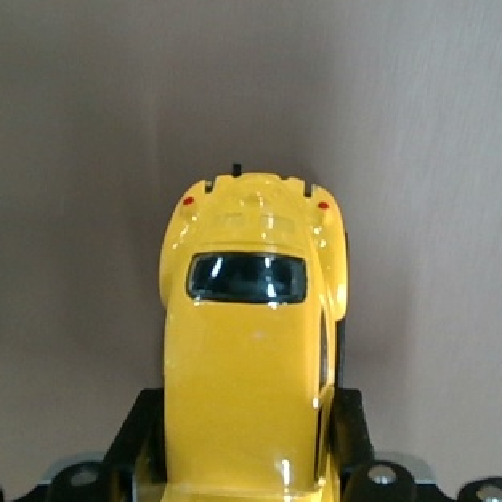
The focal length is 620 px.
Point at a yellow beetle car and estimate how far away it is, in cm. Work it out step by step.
Location: (252, 273)
Edges: (163, 366), (338, 367)
Size in pixels = √((338 - 163)² + (367 - 366)²) = 175 px
True size ≈ 3.6 cm
Distance from the camera = focal length × true size / size in pixels = 620 × 3.6 / 175 = 12.8 cm
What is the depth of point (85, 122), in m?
0.17
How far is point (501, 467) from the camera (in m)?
0.18
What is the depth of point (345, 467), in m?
0.12
